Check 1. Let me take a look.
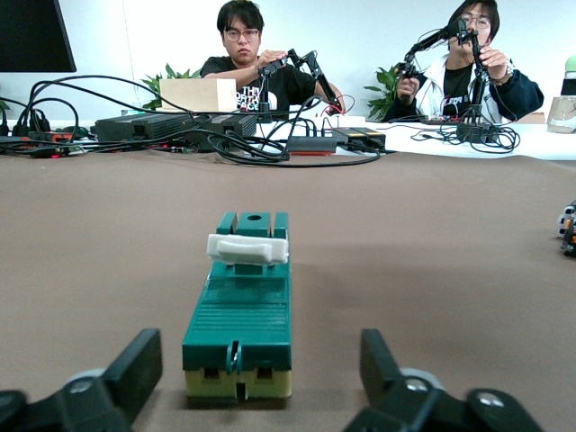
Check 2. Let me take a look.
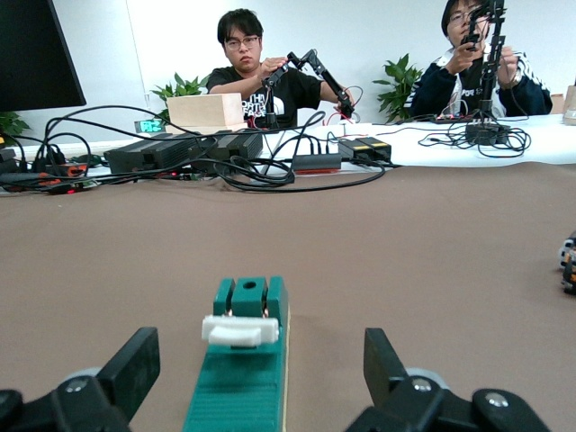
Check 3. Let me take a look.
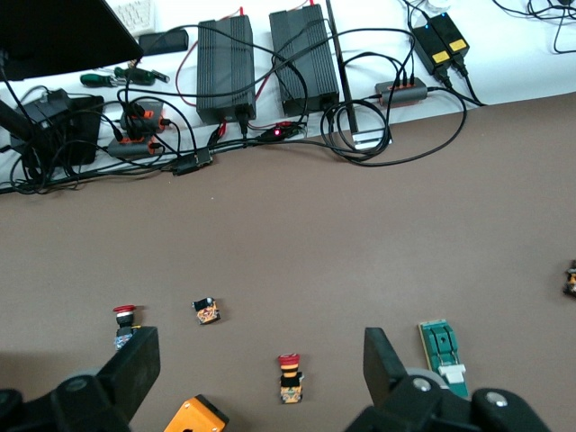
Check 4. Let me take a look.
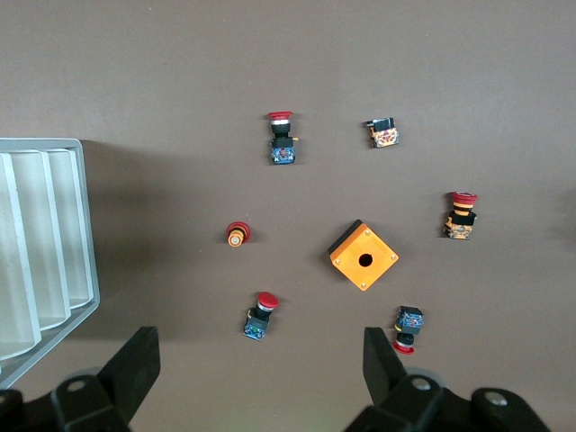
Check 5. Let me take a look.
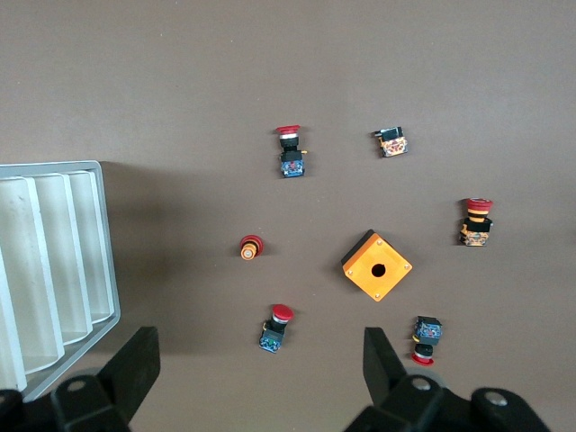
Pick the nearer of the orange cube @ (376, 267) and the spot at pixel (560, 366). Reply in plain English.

The orange cube @ (376, 267) is nearer the lens.

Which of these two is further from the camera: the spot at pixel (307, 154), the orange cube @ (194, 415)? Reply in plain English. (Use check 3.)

The spot at pixel (307, 154) is the more distant one.

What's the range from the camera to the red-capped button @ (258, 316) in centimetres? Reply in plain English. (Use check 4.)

I'd say 59.4 centimeters.

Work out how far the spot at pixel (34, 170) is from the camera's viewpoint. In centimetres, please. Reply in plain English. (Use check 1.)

Maybe 52.3 centimeters.

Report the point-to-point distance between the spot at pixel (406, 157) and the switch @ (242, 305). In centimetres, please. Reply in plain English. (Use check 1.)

Best guess: 53.0 centimeters.

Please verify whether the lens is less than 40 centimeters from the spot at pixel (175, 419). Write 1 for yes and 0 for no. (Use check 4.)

0

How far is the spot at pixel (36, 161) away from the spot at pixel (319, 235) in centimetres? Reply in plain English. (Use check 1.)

Roughly 55.2 centimeters.

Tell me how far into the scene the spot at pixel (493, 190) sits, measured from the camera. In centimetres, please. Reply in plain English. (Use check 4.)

The depth is 58.0 centimeters.

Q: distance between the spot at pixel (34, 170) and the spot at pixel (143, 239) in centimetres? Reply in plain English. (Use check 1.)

I get 35.6 centimeters.

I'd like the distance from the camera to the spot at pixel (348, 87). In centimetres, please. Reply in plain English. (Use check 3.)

It's roughly 76.4 centimeters from the lens.

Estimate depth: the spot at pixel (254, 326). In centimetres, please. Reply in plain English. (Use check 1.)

14.6 centimeters.

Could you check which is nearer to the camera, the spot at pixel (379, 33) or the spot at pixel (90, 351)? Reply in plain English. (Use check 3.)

The spot at pixel (90, 351) is closest.

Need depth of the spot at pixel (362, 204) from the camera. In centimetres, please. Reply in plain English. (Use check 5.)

Looks like 57.3 centimeters.

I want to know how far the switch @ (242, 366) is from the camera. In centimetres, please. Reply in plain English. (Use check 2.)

18.3 centimeters, roughly.

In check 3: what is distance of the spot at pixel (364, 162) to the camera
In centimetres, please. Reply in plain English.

It's 70.6 centimeters away.

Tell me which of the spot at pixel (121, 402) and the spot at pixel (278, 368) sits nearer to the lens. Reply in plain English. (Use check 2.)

The nearer one is the spot at pixel (121, 402).

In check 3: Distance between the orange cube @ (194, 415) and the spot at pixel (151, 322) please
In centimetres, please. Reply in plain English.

Roughly 19.6 centimeters in a straight line.

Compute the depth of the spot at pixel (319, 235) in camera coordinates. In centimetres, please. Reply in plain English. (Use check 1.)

That's 30.6 centimeters.

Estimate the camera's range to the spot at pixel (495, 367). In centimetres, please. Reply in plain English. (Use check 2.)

I'd estimate 20.8 centimeters.

